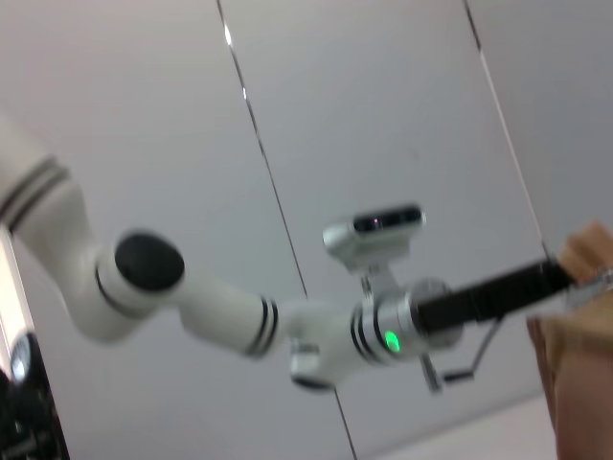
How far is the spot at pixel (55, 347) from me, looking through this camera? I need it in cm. 83.6 cm
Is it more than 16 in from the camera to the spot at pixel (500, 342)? Yes
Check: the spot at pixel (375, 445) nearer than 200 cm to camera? Yes
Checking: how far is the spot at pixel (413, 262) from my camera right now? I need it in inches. 37.0 in
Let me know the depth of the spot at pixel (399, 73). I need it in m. 0.967 m
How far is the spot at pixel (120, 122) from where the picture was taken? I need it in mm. 889 mm
